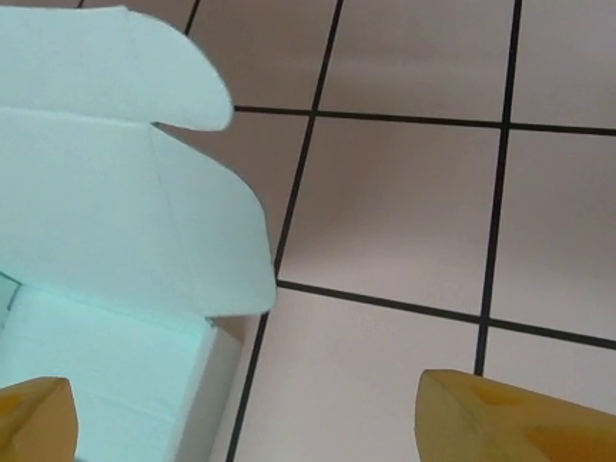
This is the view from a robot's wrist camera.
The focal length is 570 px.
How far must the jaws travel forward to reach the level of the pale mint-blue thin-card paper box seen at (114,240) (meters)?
0.135 m.
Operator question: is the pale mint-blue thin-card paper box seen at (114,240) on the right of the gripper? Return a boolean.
False
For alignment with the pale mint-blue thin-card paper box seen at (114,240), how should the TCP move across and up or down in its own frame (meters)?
Left: 0.051 m, down: 0.050 m.
